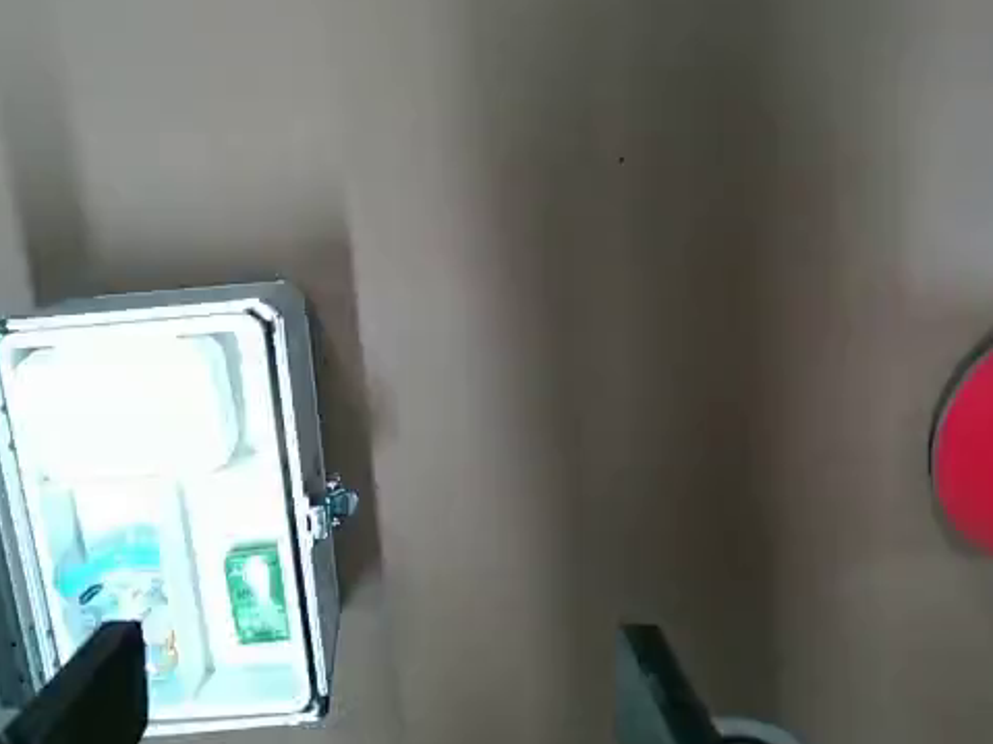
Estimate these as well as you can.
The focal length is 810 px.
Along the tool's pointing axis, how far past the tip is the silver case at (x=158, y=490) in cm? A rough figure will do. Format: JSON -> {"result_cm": 31}
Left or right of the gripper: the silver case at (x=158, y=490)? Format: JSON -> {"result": "left"}
